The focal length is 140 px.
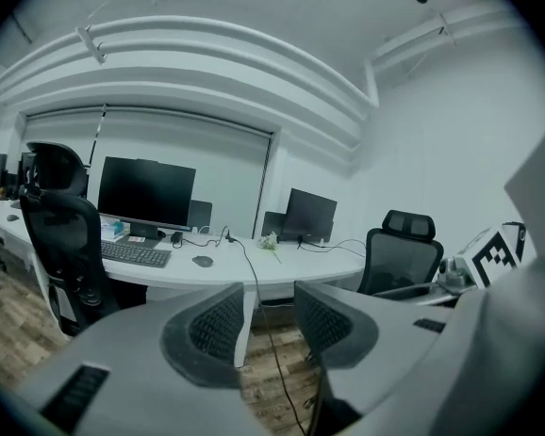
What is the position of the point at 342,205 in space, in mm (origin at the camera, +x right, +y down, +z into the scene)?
(839, -143, 1610)

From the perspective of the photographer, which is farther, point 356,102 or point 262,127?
point 262,127

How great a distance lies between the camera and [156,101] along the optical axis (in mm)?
763

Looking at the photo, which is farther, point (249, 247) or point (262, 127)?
point (262, 127)

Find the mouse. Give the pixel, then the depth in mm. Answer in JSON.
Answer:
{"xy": [202, 261], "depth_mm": 572}

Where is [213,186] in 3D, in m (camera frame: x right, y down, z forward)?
(-0.532, -0.282, 1.208)

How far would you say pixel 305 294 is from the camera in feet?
0.32

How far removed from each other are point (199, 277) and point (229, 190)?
92.9 centimetres

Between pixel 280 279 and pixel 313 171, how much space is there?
1139mm

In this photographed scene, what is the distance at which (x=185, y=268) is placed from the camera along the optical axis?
51.2 centimetres

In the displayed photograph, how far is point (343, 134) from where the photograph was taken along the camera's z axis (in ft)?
4.46

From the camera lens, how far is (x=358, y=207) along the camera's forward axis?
148.1 centimetres

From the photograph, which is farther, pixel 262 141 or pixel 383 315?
pixel 262 141

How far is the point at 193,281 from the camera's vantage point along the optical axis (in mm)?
464

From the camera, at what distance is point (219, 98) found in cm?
90.0

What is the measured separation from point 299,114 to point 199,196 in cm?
121.9

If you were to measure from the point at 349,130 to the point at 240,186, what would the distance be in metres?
1.34

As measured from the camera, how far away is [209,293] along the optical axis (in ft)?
0.28
